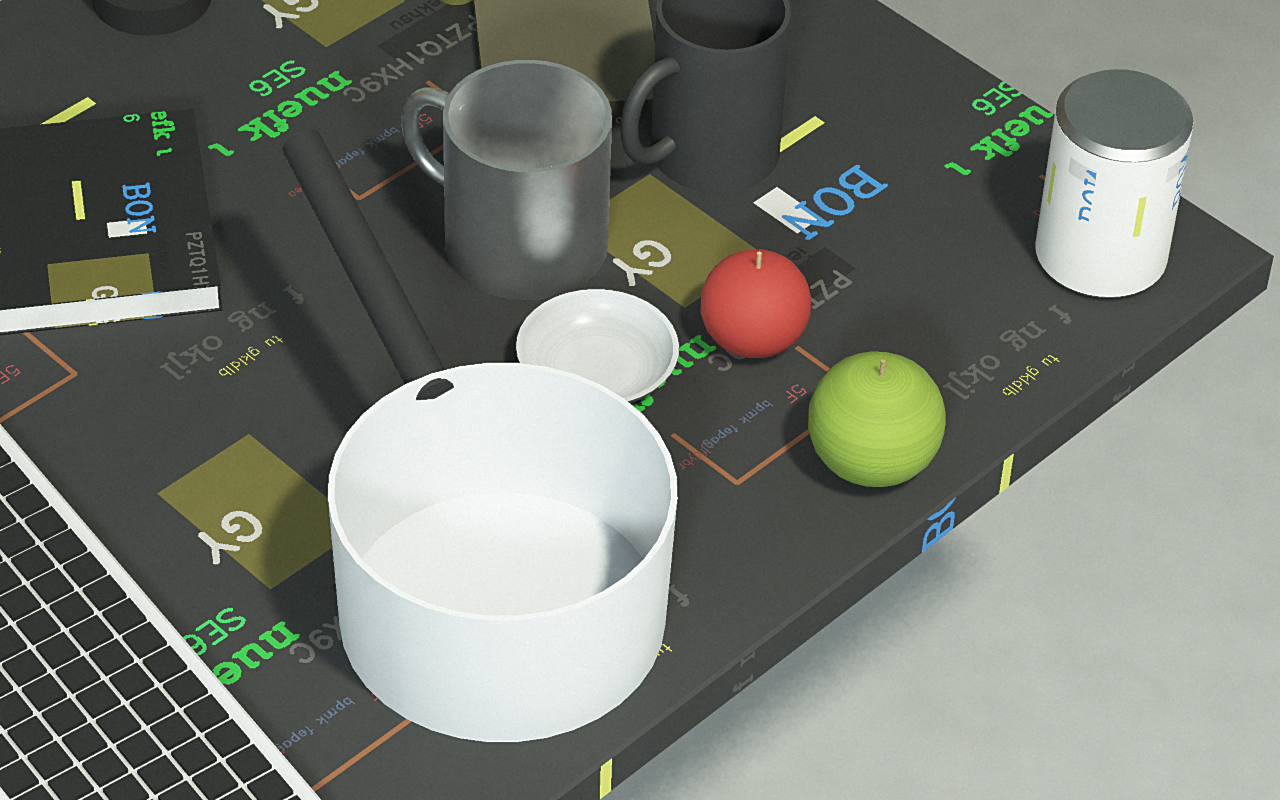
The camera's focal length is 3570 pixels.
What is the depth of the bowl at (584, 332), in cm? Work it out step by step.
True size ≈ 8.4 cm
Edges: (532, 313), (674, 365)
Size in the image = √((674 − 532)² + (365 − 313)²) = 151 px
Distance from the camera = focal length × true size ÷ size in the image = 3570 × 8.4 ÷ 151 = 198.6 cm
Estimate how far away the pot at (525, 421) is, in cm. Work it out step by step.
True size ≈ 14.8 cm
Edges: (341, 444), (635, 408)
Size in the image = √((635 − 341)² + (444 − 408)²) = 296 px
Distance from the camera = focal length × true size ÷ size in the image = 3570 × 14.8 ÷ 296 = 178.5 cm
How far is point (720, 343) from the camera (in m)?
1.918
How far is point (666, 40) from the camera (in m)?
1.968
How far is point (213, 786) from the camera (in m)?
1.703
